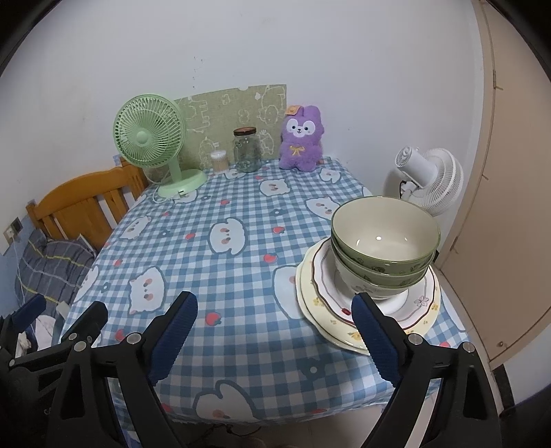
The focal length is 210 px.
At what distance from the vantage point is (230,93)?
0.570m

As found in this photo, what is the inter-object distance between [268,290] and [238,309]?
0.178ft

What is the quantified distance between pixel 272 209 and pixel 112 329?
0.414 metres

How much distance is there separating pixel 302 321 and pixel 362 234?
0.453 feet

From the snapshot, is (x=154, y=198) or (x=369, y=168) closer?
(x=154, y=198)

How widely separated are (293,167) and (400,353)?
2.142 feet

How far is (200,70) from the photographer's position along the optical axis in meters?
0.498

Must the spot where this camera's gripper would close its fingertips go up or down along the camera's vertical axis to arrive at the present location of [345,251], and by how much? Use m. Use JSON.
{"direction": "up", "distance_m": 0.022}

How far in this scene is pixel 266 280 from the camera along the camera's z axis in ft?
1.071

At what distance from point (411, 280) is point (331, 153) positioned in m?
0.675

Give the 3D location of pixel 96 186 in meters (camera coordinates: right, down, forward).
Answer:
(-0.749, -0.214, 0.646)

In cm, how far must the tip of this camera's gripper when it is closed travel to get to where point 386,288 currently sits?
11.9

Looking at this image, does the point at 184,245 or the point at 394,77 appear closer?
the point at 184,245

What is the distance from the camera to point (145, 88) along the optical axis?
49.1cm

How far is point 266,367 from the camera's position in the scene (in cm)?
22.0

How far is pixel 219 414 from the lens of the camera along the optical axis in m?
0.172

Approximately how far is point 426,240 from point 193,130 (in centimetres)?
72.9

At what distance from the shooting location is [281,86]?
1.878 feet

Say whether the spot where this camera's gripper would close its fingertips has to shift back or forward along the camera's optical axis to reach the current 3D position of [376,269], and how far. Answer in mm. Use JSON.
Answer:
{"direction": "forward", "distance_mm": 47}

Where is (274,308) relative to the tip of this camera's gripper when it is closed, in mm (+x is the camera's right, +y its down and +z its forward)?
(-1, 64, 157)

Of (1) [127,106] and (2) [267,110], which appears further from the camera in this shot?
(2) [267,110]

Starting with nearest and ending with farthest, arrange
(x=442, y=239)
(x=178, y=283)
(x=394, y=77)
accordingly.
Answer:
1. (x=178, y=283)
2. (x=394, y=77)
3. (x=442, y=239)

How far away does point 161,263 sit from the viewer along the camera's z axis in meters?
0.368

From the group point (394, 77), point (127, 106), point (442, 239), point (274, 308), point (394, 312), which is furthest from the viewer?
point (442, 239)

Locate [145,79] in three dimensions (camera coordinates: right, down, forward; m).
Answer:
(-0.437, -0.536, 0.469)

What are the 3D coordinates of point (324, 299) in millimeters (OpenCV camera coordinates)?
(59, 73, 236)

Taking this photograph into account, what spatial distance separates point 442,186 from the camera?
54.9cm
